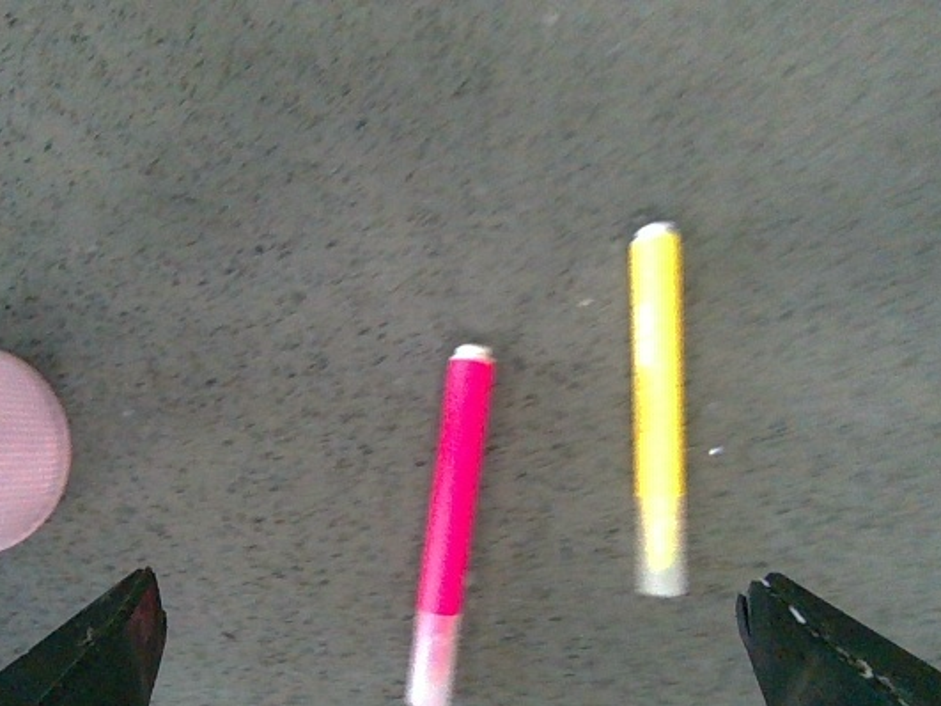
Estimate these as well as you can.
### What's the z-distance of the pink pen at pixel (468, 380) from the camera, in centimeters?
25.3 cm

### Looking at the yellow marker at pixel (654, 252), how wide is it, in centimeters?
1.8 cm

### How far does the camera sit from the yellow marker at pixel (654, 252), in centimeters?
24.9 cm

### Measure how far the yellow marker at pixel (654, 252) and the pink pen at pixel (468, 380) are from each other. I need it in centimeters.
8.0 cm

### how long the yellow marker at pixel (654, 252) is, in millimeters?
133 mm

